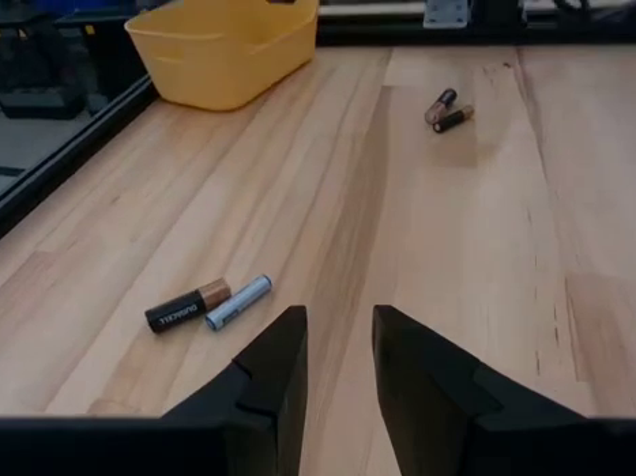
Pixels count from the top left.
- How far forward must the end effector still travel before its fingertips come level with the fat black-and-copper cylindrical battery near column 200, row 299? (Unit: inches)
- 5.1in
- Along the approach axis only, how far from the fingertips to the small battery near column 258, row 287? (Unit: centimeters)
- 13.8cm
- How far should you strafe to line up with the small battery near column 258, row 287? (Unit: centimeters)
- 3.3cm to the left
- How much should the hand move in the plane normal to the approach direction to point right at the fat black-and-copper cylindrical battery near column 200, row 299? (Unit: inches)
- 2.5in to the left, 2.3in down
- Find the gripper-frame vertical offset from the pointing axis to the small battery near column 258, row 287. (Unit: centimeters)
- 5.4cm down
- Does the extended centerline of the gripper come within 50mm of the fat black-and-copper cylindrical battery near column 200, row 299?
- no
